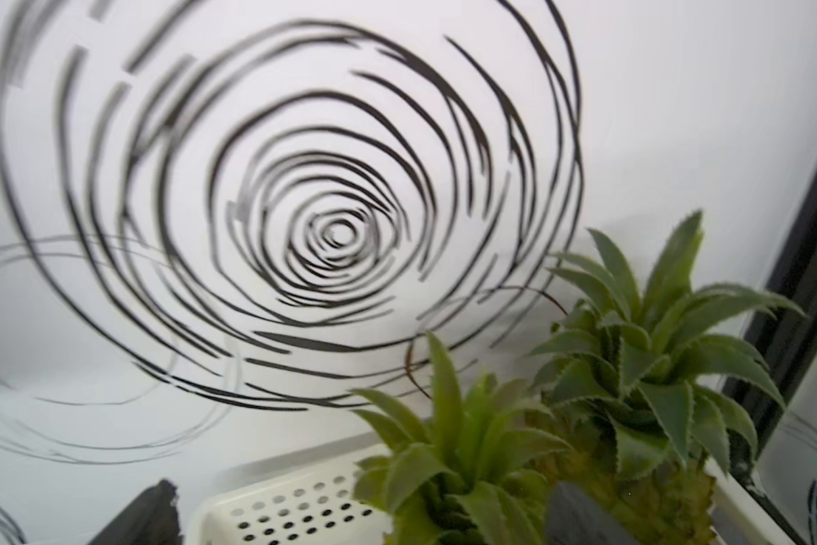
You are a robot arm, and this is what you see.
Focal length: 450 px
whats the distance gripper tips -> the pineapple seen at (633, 346)
Use a full sentence.
Answer:
The separation between the fingertips and the pineapple seen at (633, 346) measures 15.8 cm.
sideways and vertical correction to aim the gripper at the white basket seen at (282, 541)? Use a full sentence.
Answer:
Relative to where the gripper currently aims, the white basket seen at (282, 541) lies 6.2 cm to the left and 24.9 cm down.
Along the approach axis only, how far from the fingertips to the white basket seen at (282, 541)? Use a full sentence.
Answer:
Measured along the approach axis, the fingertips are short of the white basket seen at (282, 541) by 15.0 cm.
